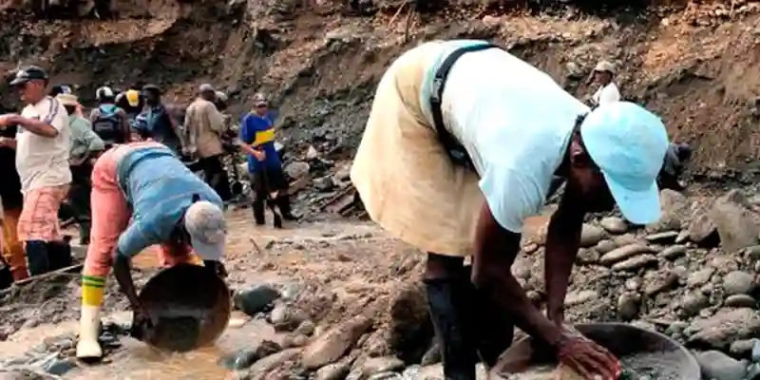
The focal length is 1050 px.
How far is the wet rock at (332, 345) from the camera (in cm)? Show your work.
Endpoints: (304, 367), (368, 317)
True size ~ 37.4 cm
Size in pixels = sqrt((368 - 304)**2 + (367 - 317)**2) = 81 px
Depth = focal length * true size / size in pixels = 1050 * 37.4 / 81 = 484.8 cm
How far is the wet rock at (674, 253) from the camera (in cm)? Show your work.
Endpoints: (658, 257), (686, 246)
True size ~ 13.9 cm
Size in pixels = sqrt((686 - 658)**2 + (257 - 246)**2) = 30 px
Depth = focal length * true size / size in pixels = 1050 * 13.9 / 30 = 486.5 cm
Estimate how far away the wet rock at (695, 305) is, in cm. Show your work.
Endpoints: (680, 303), (708, 303)
True size ~ 11.5 cm
Size in pixels = 708 - 680 = 28 px
Depth = focal length * true size / size in pixels = 1050 * 11.5 / 28 = 431.2 cm
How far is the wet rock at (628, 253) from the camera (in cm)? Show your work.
Endpoints: (599, 261), (650, 246)
True size ~ 25.3 cm
Size in pixels = sqrt((650 - 599)**2 + (261 - 246)**2) = 53 px
Depth = focal length * true size / size in pixels = 1050 * 25.3 / 53 = 501.2 cm
